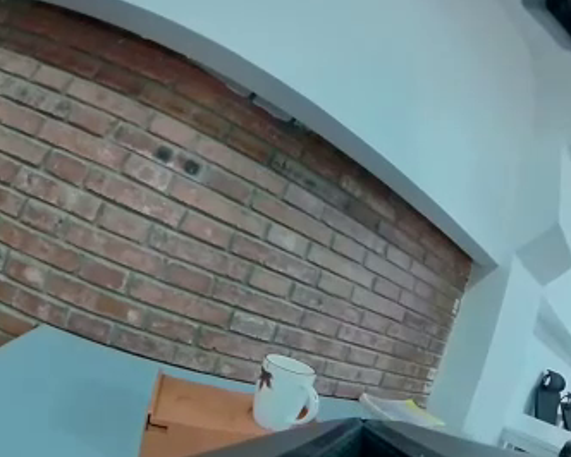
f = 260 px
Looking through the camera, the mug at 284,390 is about 28.5 centimeters away.
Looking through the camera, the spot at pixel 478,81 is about 84.4 centimeters away.
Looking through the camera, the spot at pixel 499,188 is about 81.1 centimeters away.
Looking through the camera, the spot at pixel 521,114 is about 97.2 centimeters away.
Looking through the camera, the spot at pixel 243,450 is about 6.8 centimeters away.
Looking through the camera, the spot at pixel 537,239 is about 70.1 centimeters away.
